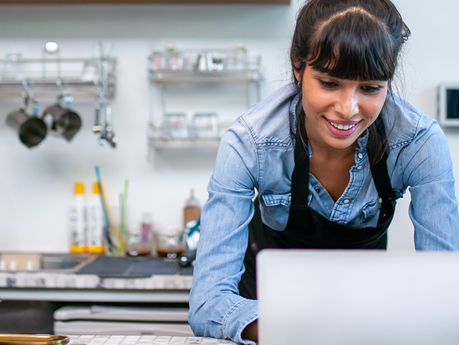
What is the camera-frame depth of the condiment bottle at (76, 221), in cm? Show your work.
Edges: (77, 182), (77, 252)
Actual size across the line of sight ≈ 26.2 cm
Size in the image = 252 - 182 = 70 px
Focal length ≈ 670 px
Depth = focal length * actual size / size in the image = 670 * 26.2 / 70 = 250.8 cm
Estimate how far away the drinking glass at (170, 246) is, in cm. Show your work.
Edges: (155, 243), (183, 243)
Actual size across the line of sight ≈ 9.9 cm
Size in the image = 183 - 155 = 28 px
Depth = focal length * actual size / size in the image = 670 * 9.9 / 28 = 236.9 cm
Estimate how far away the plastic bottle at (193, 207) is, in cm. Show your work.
Edges: (192, 188), (192, 220)
Actual size across the line of sight ≈ 11.9 cm
Size in the image = 220 - 188 = 32 px
Depth = focal length * actual size / size in the image = 670 * 11.9 / 32 = 249.2 cm
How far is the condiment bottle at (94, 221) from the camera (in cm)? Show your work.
Edges: (94, 181), (96, 253)
Actual size across the line of sight ≈ 26.7 cm
Size in the image = sqrt((96 - 94)^2 + (253 - 181)^2) = 72 px
Depth = focal length * actual size / size in the image = 670 * 26.7 / 72 = 248.5 cm
